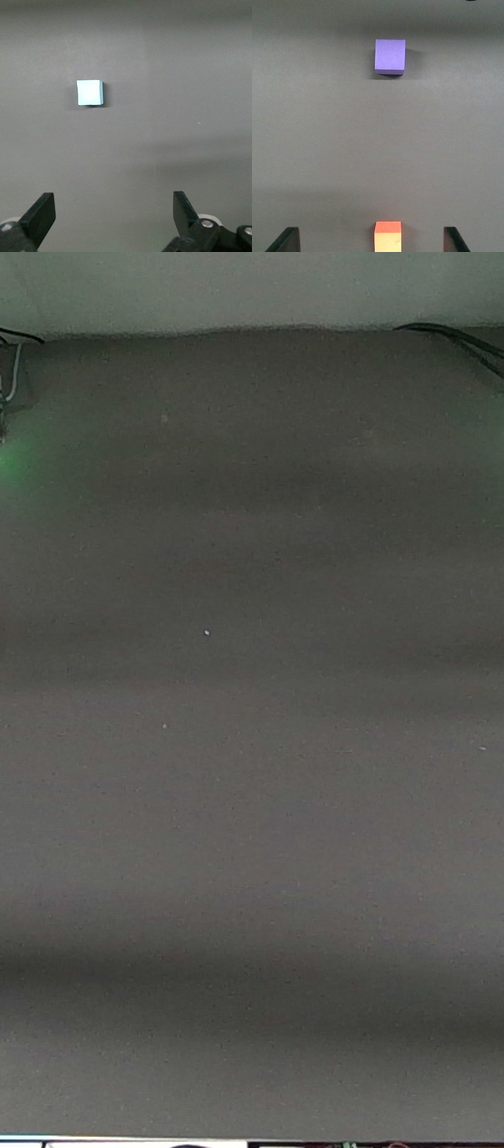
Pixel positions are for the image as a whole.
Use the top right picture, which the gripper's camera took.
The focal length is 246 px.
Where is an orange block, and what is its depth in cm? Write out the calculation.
Location: (388, 239)
Edge pixels: (373, 240), (401, 240)
Size in pixels = 401 − 373 = 28 px
Real size ≈ 6.3 cm
Depth = focal length × real size ÷ size in pixels = 246 × 6.3 ÷ 28 = 55.4 cm
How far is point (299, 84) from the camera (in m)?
0.576
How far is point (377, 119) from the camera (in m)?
0.577
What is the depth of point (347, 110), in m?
0.578
